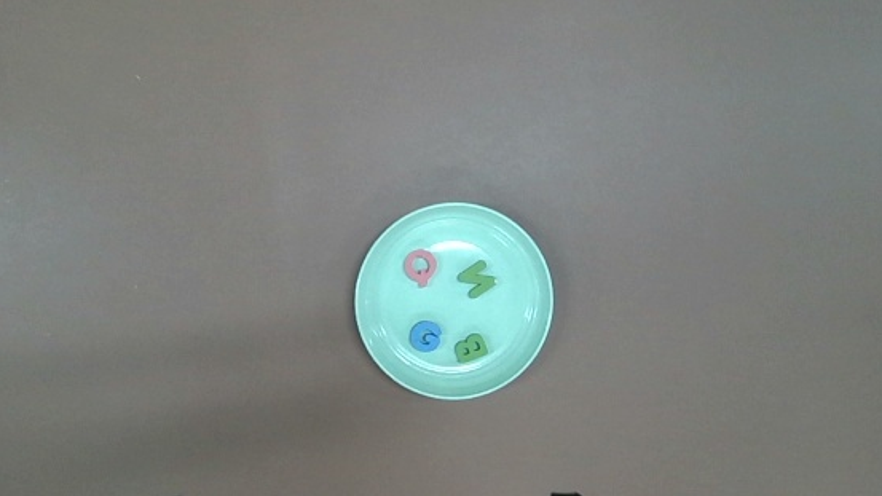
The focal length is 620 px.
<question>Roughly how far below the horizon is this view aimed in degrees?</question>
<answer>Around 86°</answer>
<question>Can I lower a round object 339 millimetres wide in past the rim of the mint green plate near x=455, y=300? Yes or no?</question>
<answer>No</answer>
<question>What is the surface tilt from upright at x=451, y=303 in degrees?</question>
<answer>Around 89°</answer>
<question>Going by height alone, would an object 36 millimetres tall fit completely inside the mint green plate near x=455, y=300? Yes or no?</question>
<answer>No</answer>
